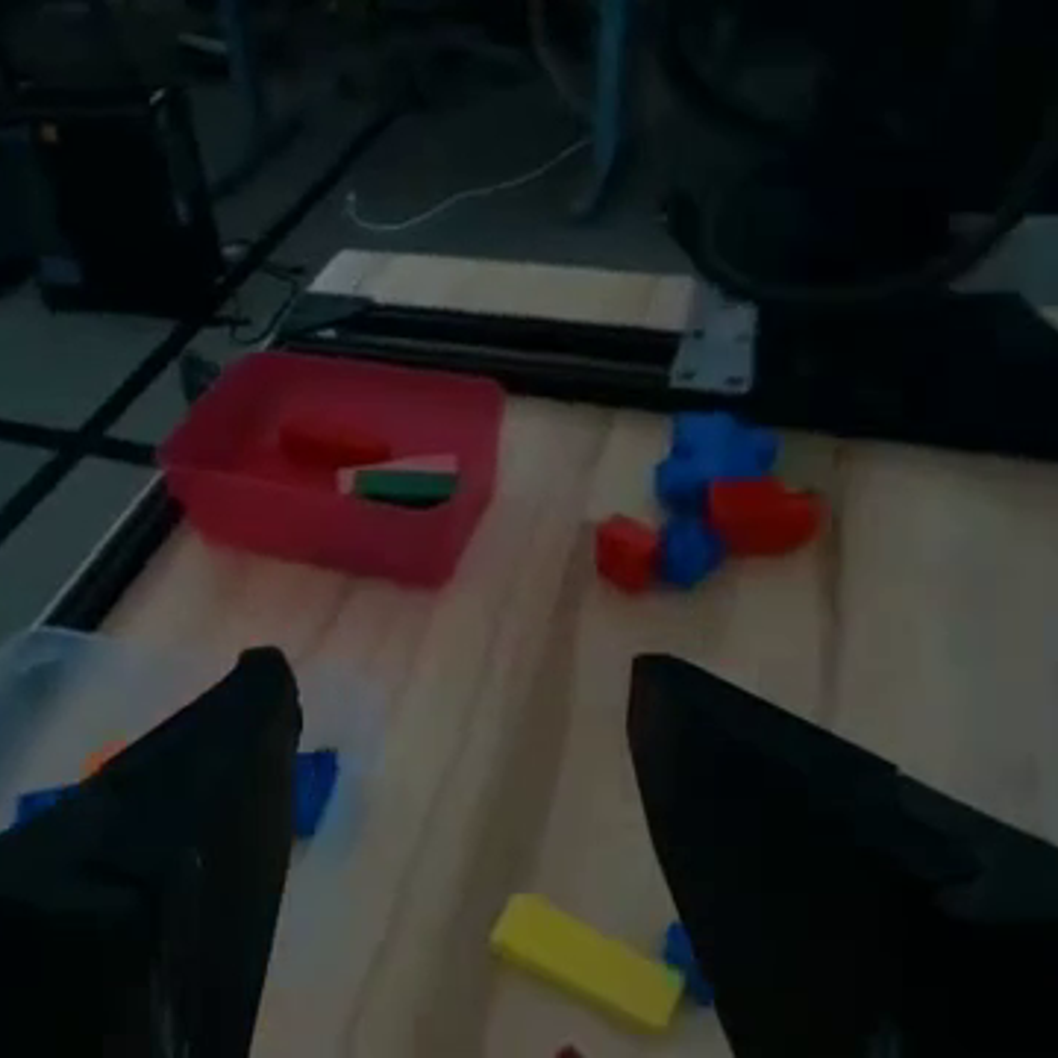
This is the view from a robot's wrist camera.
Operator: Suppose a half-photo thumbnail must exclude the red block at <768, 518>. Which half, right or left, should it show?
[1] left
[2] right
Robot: [1]
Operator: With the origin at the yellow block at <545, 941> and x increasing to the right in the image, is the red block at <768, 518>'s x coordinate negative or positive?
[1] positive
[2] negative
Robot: [1]
